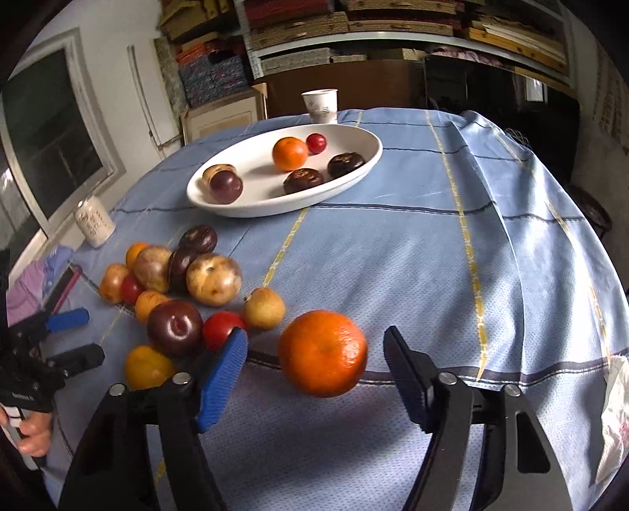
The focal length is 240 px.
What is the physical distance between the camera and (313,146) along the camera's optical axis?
1.017ft

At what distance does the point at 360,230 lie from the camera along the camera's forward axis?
0.207 metres

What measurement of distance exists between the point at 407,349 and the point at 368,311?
2.58 inches

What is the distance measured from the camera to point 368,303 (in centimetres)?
15.7

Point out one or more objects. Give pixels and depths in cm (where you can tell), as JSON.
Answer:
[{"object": "white oval plate", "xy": [236, 208], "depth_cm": 20.6}, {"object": "mandarin orange", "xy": [323, 353], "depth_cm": 10.4}, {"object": "white bag", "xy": [613, 413]}]

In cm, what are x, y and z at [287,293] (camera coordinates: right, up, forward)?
(-2.1, -1.8, 17.5)

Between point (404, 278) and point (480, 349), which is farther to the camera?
point (404, 278)

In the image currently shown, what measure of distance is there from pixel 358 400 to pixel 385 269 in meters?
0.095

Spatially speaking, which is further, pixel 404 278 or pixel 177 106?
pixel 177 106

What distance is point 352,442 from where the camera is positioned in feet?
0.313

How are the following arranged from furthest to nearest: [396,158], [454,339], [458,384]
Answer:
1. [396,158]
2. [454,339]
3. [458,384]

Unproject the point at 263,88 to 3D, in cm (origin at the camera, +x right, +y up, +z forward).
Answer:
(-29.2, 99.1, 104.1)

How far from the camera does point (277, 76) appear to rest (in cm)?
101.6

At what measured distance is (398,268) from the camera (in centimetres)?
17.2

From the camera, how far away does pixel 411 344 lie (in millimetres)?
131

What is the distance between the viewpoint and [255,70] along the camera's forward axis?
1010mm

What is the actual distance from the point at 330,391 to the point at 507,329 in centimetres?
11.8

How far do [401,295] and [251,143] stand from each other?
344 mm
